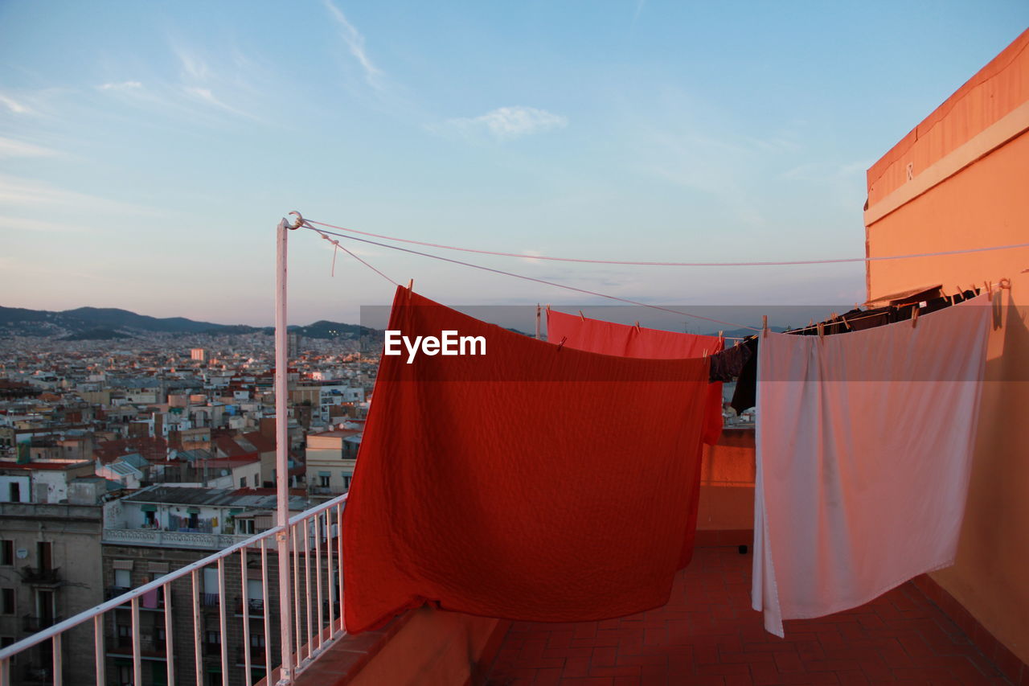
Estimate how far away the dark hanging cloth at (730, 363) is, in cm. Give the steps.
Endpoints: (709, 372), (751, 355)
Real size ≈ 23.0 cm
Apparent size = √((751 − 709)² + (372 − 355)²) = 45 px
Focal length ≈ 610 px
Distance = focal length × real size ÷ apparent size = 610 × 23.0 ÷ 45 = 311.8 cm
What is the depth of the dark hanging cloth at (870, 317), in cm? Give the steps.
Endpoints: (845, 324), (889, 314)
Real size ≈ 27.4 cm
Apparent size = √((889 − 845)² + (324 − 314)²) = 45 px
Distance = focal length × real size ÷ apparent size = 610 × 27.4 ÷ 45 = 371.4 cm
